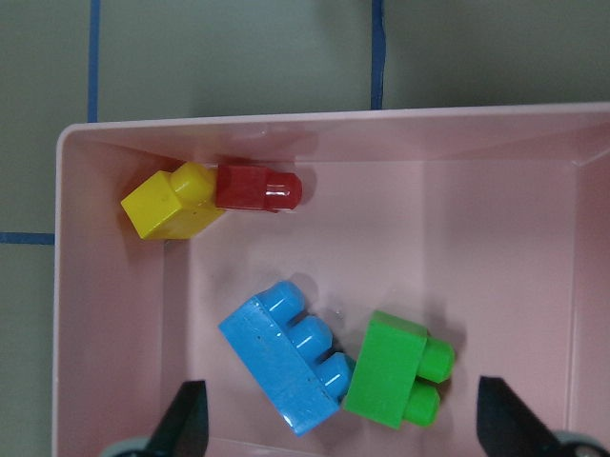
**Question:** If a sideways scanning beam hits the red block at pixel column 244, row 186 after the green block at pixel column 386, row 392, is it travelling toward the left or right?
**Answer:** Left

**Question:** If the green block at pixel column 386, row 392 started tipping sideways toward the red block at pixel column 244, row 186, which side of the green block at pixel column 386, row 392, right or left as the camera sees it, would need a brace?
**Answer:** Left

